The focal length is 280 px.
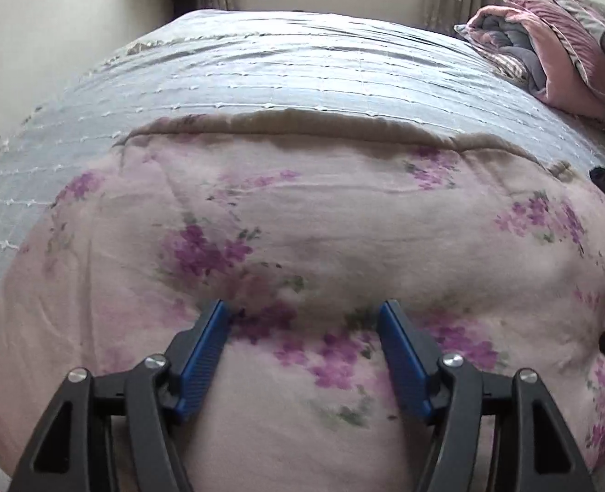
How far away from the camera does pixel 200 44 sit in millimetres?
663

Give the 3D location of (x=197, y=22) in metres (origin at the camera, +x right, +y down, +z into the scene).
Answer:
(-0.498, -1.051, 0.961)

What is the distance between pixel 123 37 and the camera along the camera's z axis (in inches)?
48.92

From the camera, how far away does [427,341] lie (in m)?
0.087

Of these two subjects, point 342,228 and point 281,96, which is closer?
point 342,228

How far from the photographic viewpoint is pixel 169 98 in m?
0.414

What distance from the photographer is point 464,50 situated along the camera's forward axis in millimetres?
862

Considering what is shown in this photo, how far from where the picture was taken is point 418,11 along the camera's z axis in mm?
1656

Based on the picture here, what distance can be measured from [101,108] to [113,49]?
152.5 cm

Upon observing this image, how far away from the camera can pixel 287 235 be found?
0.456 ft

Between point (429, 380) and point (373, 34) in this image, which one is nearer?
point (429, 380)

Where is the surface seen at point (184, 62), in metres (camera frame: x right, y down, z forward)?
(-0.292, -0.449, 0.549)

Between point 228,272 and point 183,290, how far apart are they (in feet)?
0.082

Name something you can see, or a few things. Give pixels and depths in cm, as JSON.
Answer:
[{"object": "pale blue quilted bedspread", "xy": [267, 68], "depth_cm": 48.9}]

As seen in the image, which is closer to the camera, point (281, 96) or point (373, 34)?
point (281, 96)

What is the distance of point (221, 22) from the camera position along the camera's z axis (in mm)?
912

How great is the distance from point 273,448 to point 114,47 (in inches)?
85.44

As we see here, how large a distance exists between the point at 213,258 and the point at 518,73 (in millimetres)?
1098
